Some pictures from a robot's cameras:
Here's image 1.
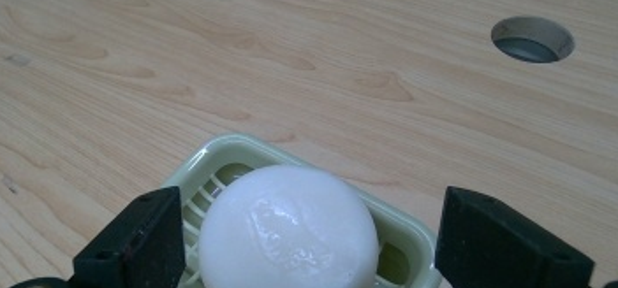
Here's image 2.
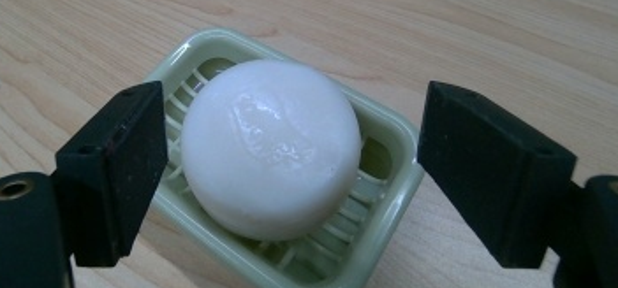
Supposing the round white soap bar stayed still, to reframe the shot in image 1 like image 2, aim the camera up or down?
down
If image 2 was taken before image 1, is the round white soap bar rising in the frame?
no
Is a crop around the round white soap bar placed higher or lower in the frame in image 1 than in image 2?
lower
